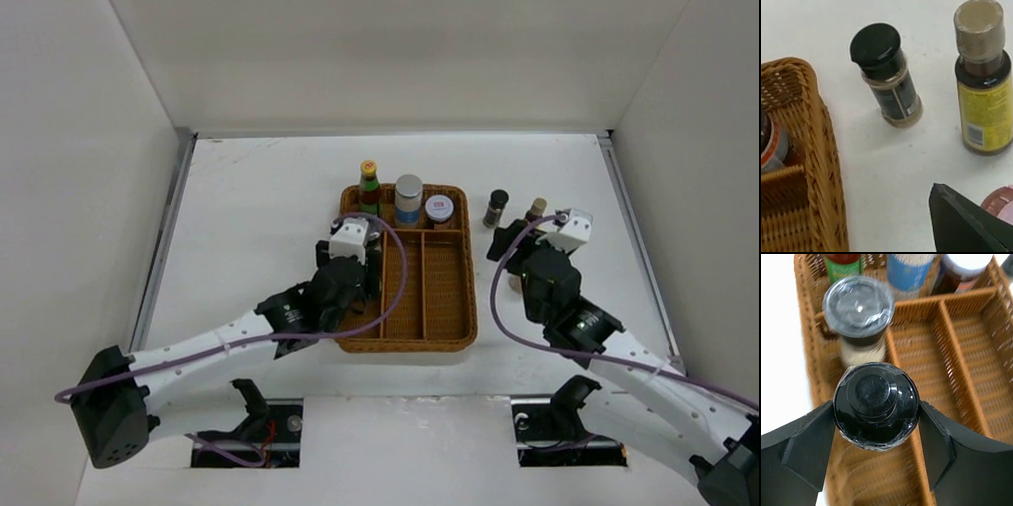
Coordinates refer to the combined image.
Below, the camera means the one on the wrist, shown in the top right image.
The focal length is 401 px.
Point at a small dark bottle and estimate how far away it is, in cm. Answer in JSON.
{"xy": [886, 85], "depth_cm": 32.9}
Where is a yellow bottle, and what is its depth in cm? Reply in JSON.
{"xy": [984, 79], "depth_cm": 26.0}
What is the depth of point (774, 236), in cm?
37.4
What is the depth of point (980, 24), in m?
0.227
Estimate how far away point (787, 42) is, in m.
0.501
